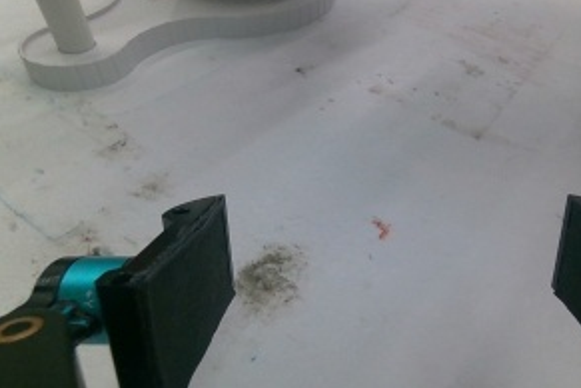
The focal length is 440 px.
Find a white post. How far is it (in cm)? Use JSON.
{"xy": [70, 13], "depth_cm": 23.7}
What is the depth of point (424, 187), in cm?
21.5
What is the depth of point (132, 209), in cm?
19.0
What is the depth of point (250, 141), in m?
0.227
